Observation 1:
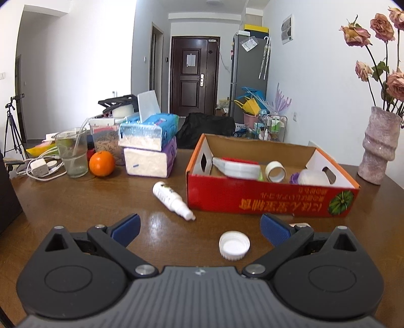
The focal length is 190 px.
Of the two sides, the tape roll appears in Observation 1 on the right.
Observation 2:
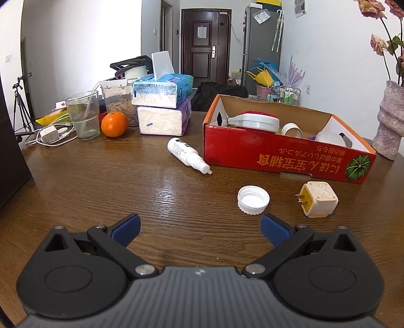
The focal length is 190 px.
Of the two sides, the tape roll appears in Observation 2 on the right.
